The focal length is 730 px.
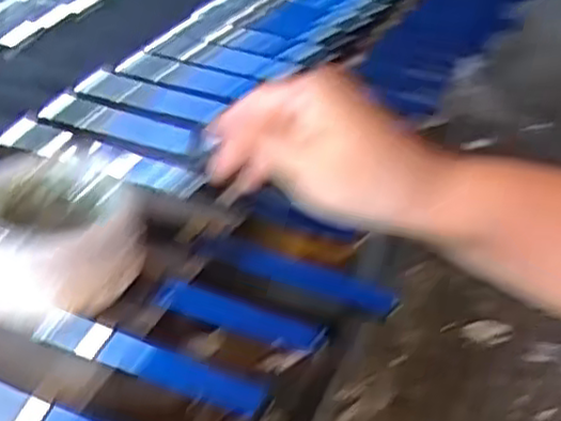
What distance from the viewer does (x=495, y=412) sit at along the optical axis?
1.35 metres

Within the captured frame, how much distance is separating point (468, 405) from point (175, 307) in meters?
1.10

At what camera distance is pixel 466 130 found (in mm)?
2093

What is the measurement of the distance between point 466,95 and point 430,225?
66.64 inches

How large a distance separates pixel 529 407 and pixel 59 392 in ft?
3.92

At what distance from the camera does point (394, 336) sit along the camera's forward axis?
4.777 ft

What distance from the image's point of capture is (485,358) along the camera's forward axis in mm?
1436

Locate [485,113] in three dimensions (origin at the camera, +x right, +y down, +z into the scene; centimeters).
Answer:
(59.5, -28.0, 212.3)

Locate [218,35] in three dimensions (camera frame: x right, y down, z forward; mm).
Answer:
(-58, -162, 677)

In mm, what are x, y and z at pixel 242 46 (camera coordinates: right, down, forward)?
(-35, -149, 661)

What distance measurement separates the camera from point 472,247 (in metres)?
0.37

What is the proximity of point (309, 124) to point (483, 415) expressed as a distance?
3.765 ft

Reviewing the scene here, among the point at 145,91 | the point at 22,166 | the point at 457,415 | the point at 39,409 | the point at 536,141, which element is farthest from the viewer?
the point at 536,141

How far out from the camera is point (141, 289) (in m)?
0.40

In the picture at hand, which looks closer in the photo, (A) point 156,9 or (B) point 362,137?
(B) point 362,137

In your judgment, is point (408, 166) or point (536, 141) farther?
point (536, 141)

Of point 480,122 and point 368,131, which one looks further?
point 480,122

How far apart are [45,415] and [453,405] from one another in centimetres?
115.0

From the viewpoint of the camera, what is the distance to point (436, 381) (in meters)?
1.37

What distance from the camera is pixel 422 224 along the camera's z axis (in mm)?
356

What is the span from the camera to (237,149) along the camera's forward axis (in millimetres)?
372

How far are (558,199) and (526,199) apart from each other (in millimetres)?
20

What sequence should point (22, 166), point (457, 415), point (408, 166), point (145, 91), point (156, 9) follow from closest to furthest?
1. point (408, 166)
2. point (22, 166)
3. point (145, 91)
4. point (156, 9)
5. point (457, 415)
